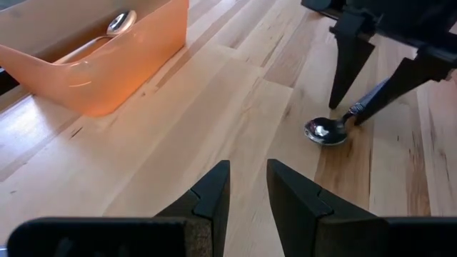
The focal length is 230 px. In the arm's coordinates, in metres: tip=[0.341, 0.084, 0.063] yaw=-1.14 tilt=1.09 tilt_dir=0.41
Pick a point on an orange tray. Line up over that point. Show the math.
Orange tray: pixel (91, 83)
Going straight down, the gripper lands at: (240, 228)
Error right in the picture ~ -0.128 m
Error up in the picture ~ 0.101 m
Picture right, in the arm's axes = (cos(yaw), sin(yaw)) = (cos(-1.14), sin(-1.14)) = (0.418, -0.909)
Picture up, in the arm's axes = (-sin(yaw), cos(yaw)) = (0.909, 0.418)
Move = error right * picture right + error up * picture up = -0.128 * (0.418, -0.909) + 0.101 * (0.909, 0.418) = (0.038, 0.159) m
Target = tip + move = (0.341, 0.084) + (0.038, 0.159) = (0.379, 0.243) m
Distance to move = sqrt(0.038**2 + 0.159**2) = 0.163 m
Lined up before the move (within 0.02 m)? 0.163 >= 0.02, so no
